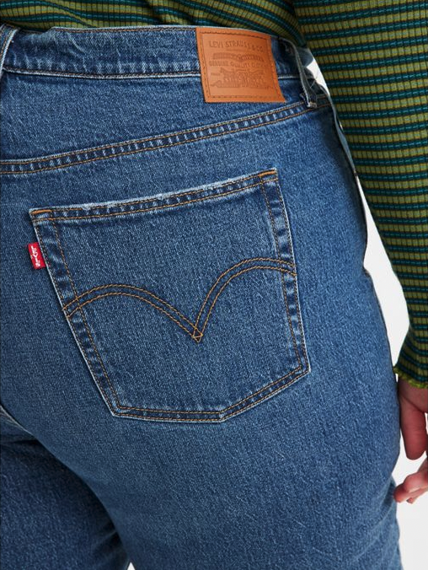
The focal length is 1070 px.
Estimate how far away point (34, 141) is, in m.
0.693
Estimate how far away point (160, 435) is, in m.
0.703
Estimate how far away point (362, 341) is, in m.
0.732
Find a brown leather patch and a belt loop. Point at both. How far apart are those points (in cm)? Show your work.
Brown leather patch: pixel (237, 66), depth ≈ 71.9 cm
Belt loop: pixel (302, 67), depth ≈ 74.7 cm
Gap in the image plane ≈ 4.6 cm
Depth gap = 74.7 - 71.9 = 2.8 cm
Straight-line distance = √(gap in the image plane² + depth gap²) = √(4.6² + 2.8²) = 5.4 cm
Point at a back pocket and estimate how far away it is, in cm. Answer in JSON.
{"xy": [180, 297], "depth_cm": 68.6}
